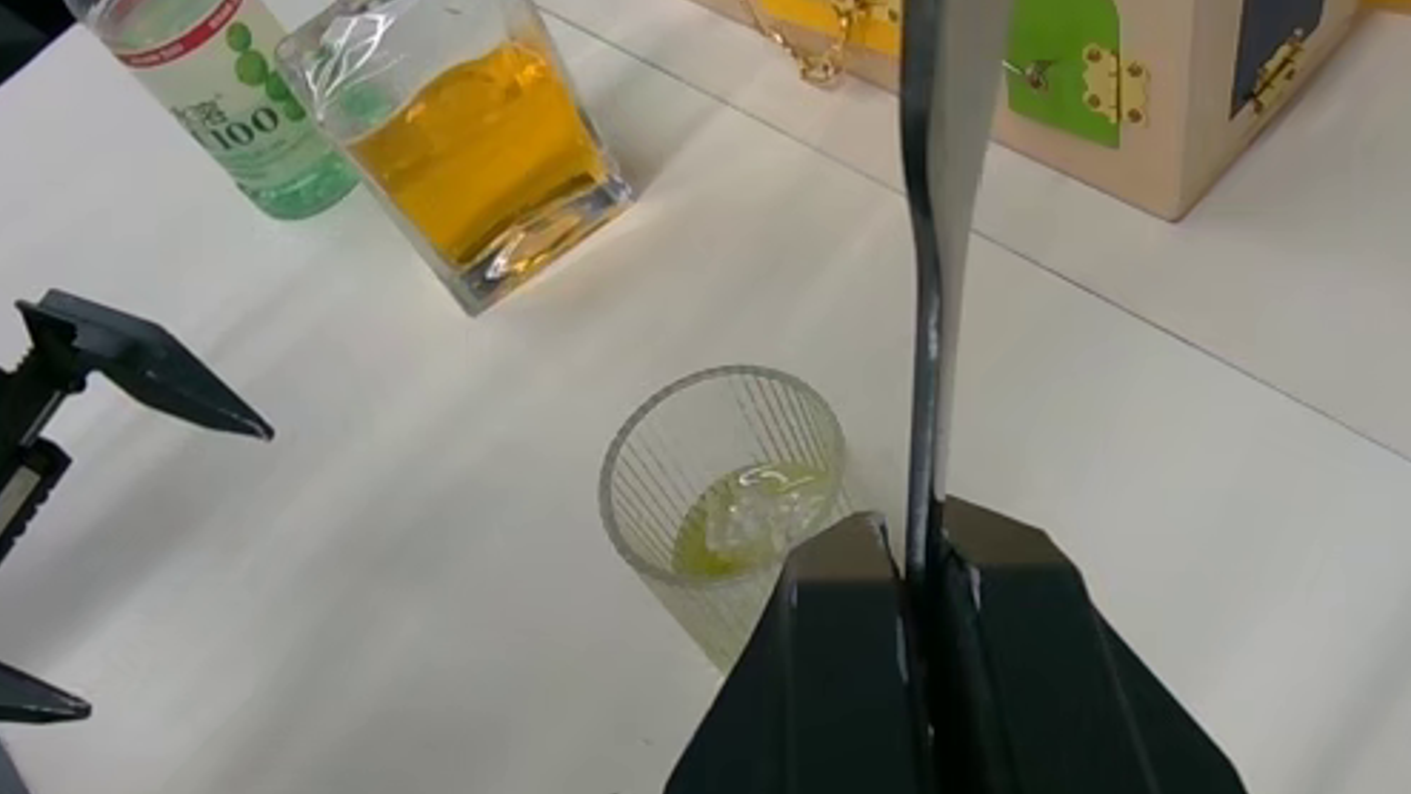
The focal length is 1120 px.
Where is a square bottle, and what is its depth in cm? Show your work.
Position in the image: (467, 115)
Opposite edges: (357, 167), (545, 26)
Apparent size = √((545 - 357)² + (167 - 26)²) = 235 px
Actual size ≈ 8.6 cm
Depth = focal length · actual size / apparent size = 1120 · 8.6 / 235 = 41.0 cm
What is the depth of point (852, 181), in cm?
46.5
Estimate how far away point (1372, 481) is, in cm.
34.8
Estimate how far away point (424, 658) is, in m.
0.39
